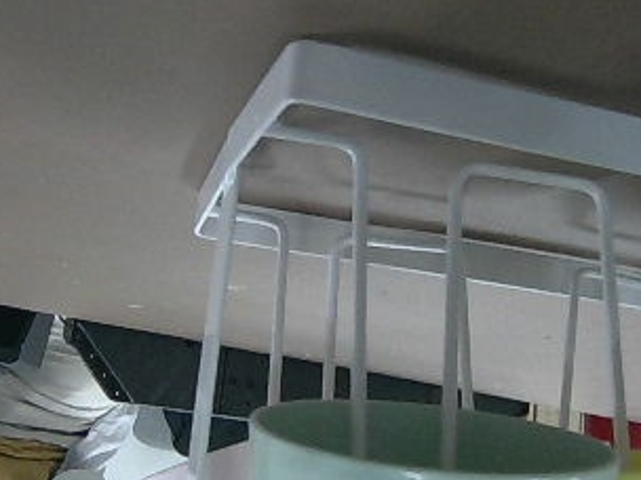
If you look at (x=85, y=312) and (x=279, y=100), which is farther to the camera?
(x=85, y=312)

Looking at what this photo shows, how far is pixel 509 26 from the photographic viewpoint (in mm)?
196

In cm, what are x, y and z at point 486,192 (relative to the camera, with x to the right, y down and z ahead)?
(5.0, -1.4, 29.6)

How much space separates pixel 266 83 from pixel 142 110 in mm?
49

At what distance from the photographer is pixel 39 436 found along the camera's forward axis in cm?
157.5

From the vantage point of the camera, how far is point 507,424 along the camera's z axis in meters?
0.23

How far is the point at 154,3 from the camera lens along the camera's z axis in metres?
0.20

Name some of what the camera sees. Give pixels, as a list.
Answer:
- white wire rack (568, 118)

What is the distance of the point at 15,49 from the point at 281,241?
4.14 inches

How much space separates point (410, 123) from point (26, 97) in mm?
109

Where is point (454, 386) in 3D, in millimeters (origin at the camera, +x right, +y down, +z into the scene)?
(31, 34, 223)

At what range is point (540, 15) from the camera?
0.19m

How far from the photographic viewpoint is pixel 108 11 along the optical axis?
0.682 feet

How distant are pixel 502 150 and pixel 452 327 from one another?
0.05 meters

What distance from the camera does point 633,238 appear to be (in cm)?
32.8

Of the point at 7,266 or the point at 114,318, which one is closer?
the point at 7,266

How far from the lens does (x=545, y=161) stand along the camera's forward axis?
259 millimetres

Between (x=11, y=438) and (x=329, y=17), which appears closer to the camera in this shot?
(x=329, y=17)
